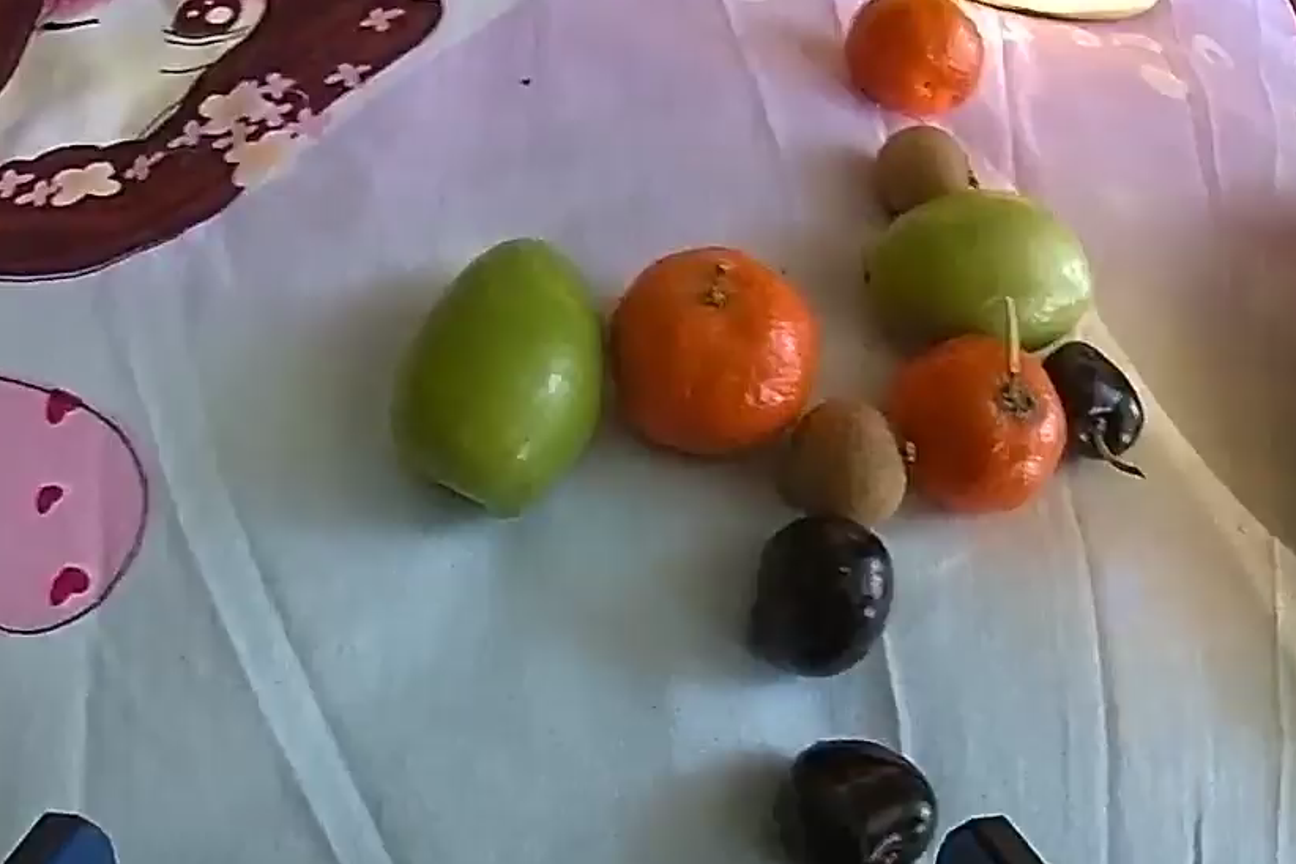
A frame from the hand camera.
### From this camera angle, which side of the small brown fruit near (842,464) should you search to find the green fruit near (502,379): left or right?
left

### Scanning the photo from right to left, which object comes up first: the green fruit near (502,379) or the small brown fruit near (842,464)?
the small brown fruit

